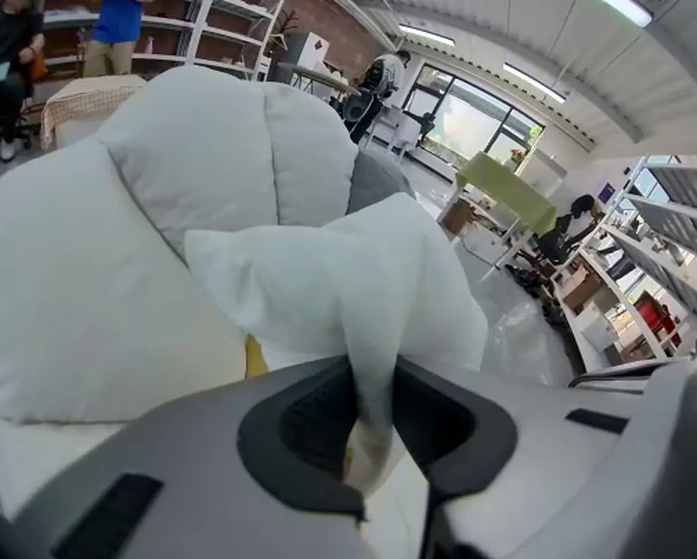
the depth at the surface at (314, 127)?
Maybe 31.1 cm.

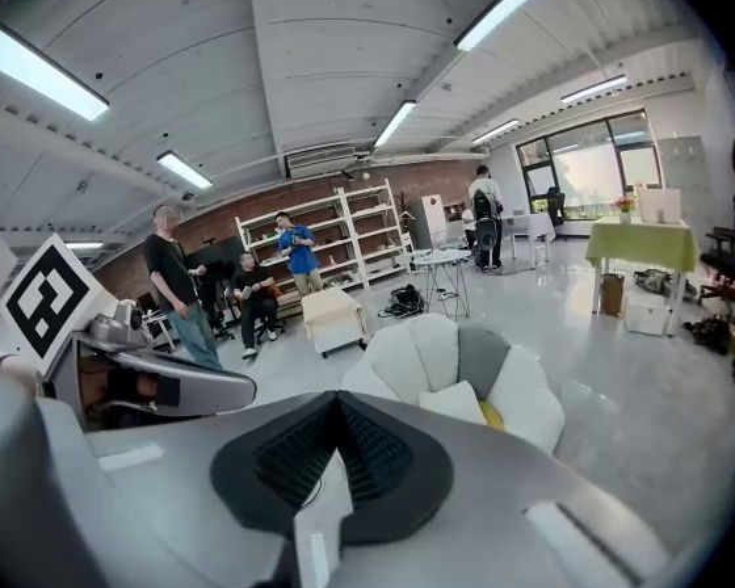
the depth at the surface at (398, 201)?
Maybe 433.0 cm.

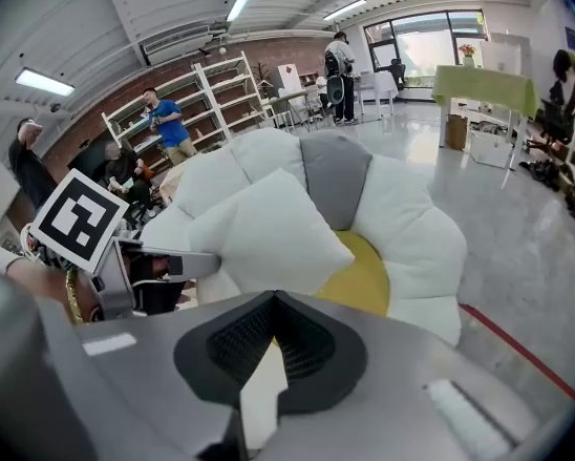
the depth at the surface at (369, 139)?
Maybe 164.0 cm.

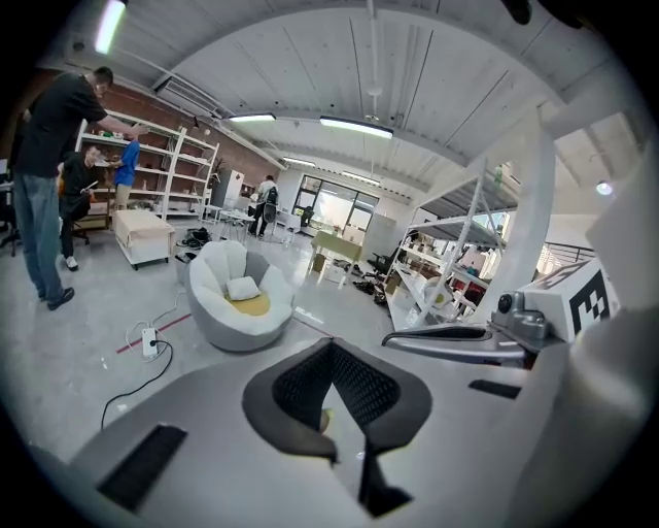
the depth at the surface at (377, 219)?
Maybe 530.1 cm.

